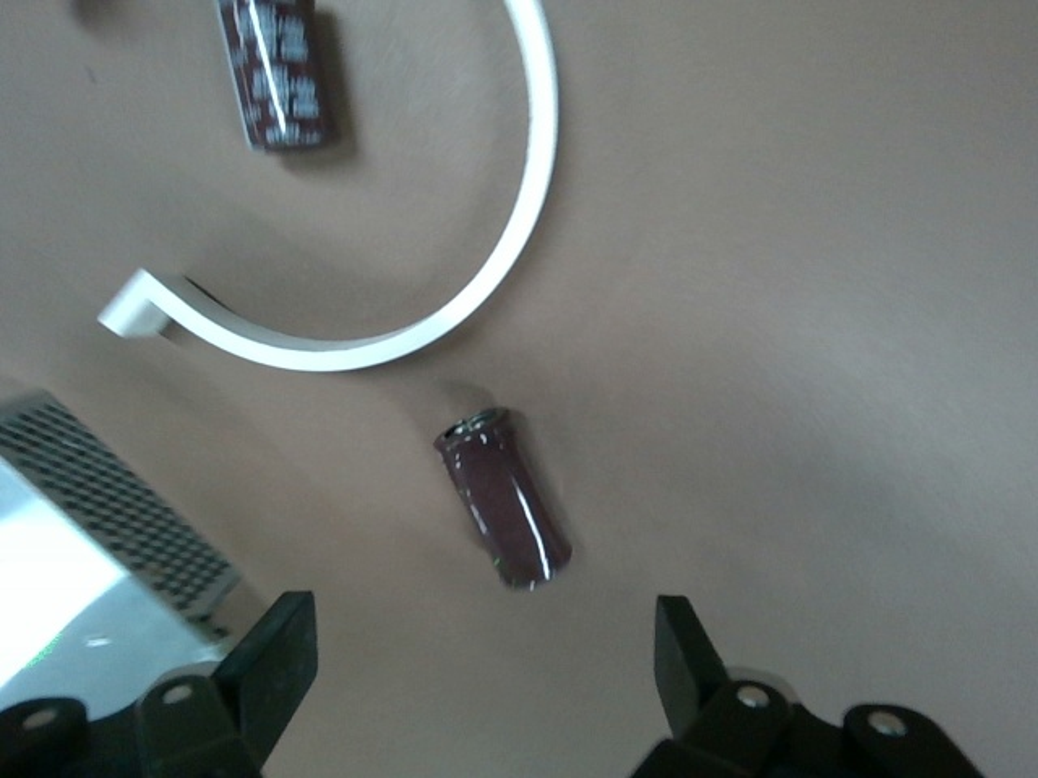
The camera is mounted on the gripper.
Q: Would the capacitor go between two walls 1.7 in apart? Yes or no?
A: Yes
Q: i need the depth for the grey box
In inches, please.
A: 8.8 in
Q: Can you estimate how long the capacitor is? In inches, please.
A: 2.7 in
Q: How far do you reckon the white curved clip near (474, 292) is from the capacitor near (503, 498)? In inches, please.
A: 2.9 in
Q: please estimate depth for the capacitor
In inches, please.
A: 9.0 in
